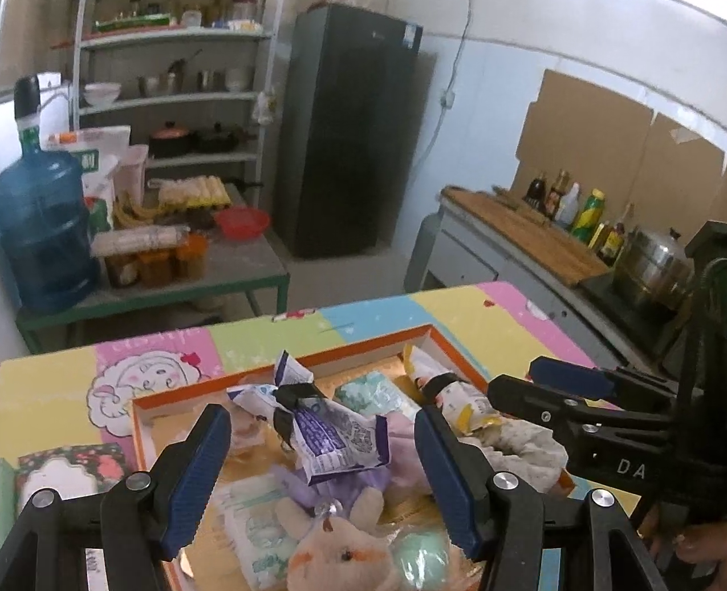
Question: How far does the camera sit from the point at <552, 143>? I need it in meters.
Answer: 1.286 meters

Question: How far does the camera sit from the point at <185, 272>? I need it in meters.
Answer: 0.848 meters

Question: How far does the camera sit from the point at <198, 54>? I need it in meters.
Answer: 1.487 meters

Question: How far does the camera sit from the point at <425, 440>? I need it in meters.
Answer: 0.108 meters

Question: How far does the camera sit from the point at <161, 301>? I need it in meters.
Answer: 0.808 meters

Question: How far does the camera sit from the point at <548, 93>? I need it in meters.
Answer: 1.226 meters

